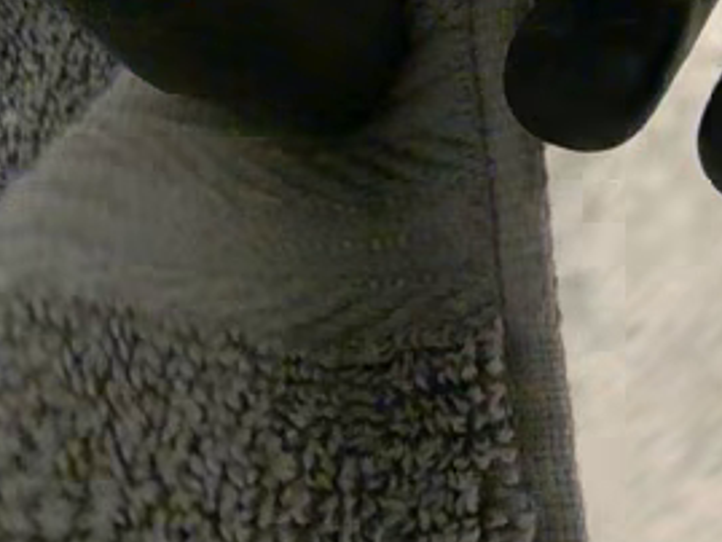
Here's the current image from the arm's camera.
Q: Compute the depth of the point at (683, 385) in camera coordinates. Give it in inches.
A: ~25.2 inches
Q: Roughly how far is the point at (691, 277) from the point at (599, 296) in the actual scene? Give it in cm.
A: ~5.8 centimetres
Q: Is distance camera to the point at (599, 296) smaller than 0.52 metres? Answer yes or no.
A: No
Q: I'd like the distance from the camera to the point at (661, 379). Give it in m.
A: ~0.645 metres
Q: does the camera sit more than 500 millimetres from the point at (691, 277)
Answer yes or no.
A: Yes
